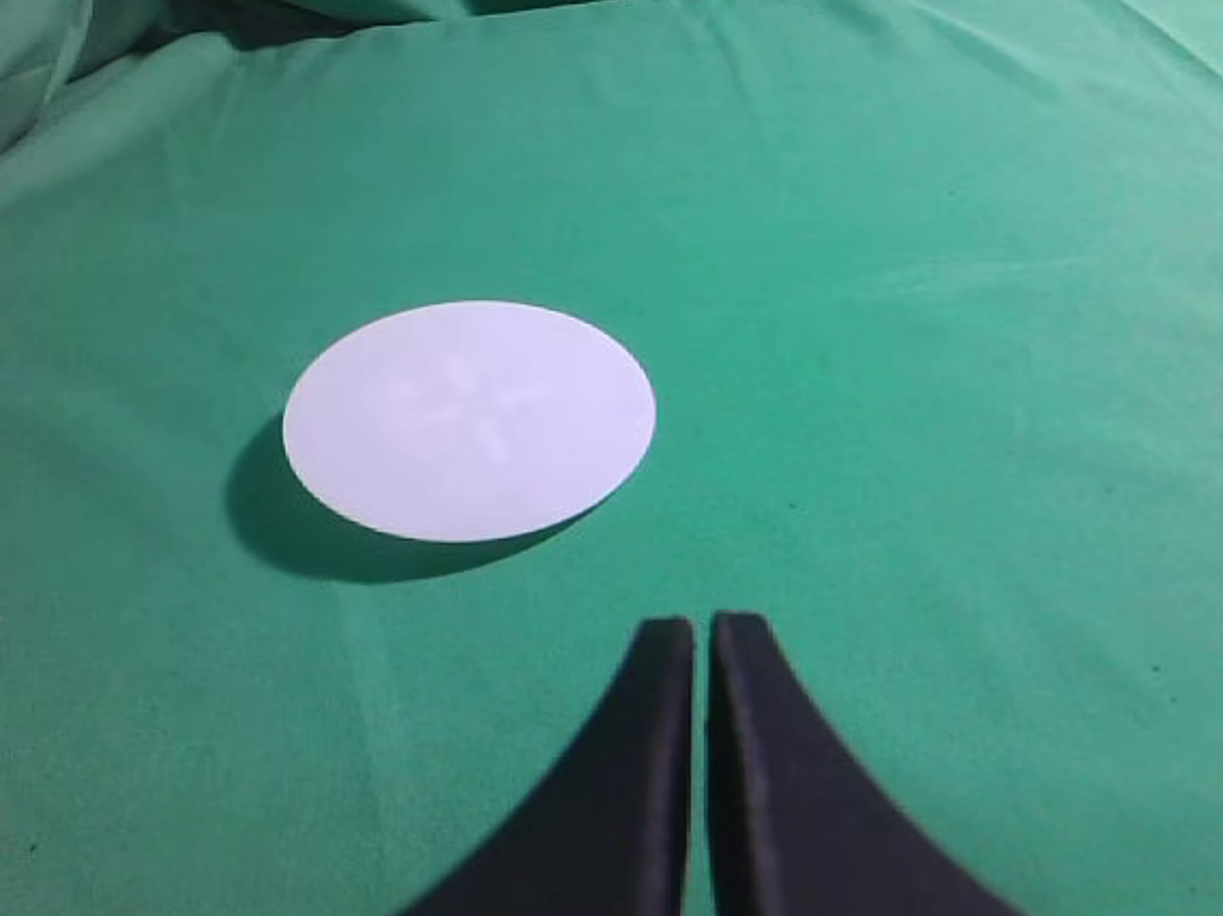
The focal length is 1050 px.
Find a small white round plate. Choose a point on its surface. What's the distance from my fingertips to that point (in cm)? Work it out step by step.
Where the fingertips would meet: pixel (707, 697), depth: about 12.0 cm
Small white round plate: pixel (464, 421), depth: about 33.8 cm
Ahead = object depth - fingertip depth = 33.8 - 12.0 = 21.8 cm
Right of the fingertips: about -7.4 cm
Down from the fingertips: about -3.1 cm
Distance = sqrt(ahead^2 + right^2 + down^2) = sqrt(21.8^2 + (-7.4)^2 + (-3.1)^2) = 23.2 cm
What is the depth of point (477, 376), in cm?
35.5
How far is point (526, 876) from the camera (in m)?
0.069
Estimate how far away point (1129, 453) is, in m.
0.318
